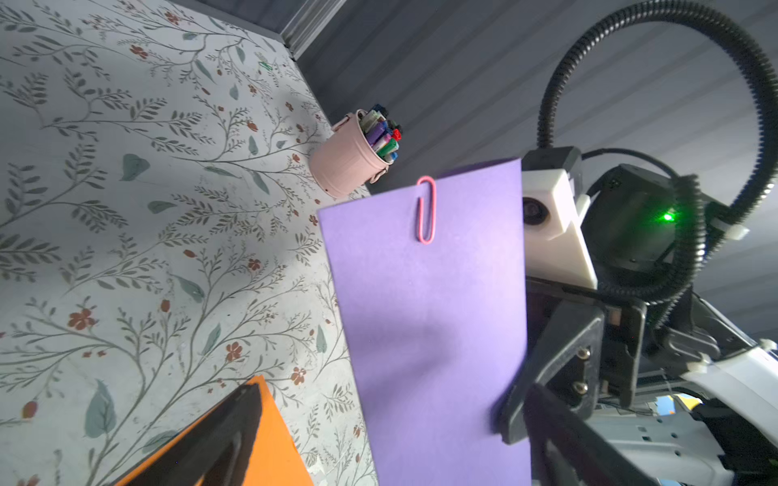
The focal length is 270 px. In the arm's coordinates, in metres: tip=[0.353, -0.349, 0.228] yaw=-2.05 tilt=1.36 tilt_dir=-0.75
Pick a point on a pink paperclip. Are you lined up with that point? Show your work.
Pink paperclip: pixel (426, 210)
Spot straight below the gripper: (373, 400)
Error right in the image ~ -0.027 m (measured parallel to the ground, though from here the point appears right of the landing spot)
Error up in the image ~ 0.043 m
Image right, in the arm's axes = (cos(yaw), sin(yaw)) = (cos(-2.05), sin(-2.05)) = (-0.461, -0.887)
Image up, in the arm's axes = (-sin(yaw), cos(yaw)) = (0.887, -0.461)
Move = error right * image right + error up * image up = -0.027 * (-0.461, -0.887) + 0.043 * (0.887, -0.461) = (0.051, 0.004) m
Goal = tip + move = (0.353, -0.349) + (0.051, 0.004) = (0.404, -0.345) m
Distance to move = sqrt(0.051**2 + 0.004**2) = 0.051 m
Lined up (within 0.02 m)? 0.051 >= 0.02, so no
